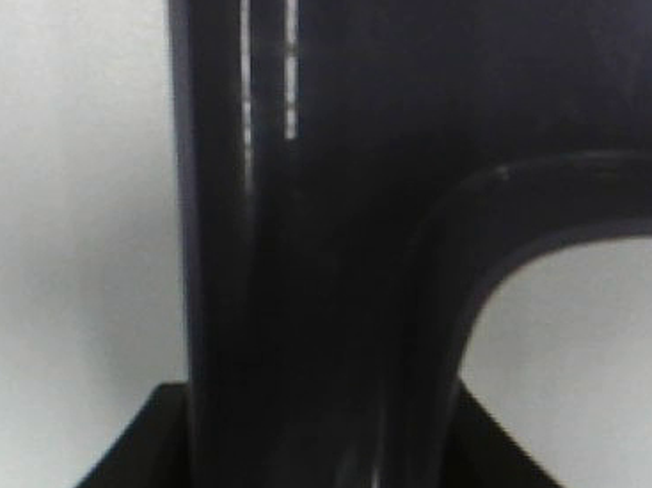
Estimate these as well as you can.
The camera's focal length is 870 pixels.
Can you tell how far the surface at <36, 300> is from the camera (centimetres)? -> 15.3 centimetres
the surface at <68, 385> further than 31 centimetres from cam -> No
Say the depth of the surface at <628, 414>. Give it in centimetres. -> 16.5 centimetres
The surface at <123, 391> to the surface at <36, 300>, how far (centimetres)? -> 2.3 centimetres
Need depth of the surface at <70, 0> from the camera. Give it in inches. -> 5.3 inches
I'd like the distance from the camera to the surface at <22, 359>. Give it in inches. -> 6.2 inches
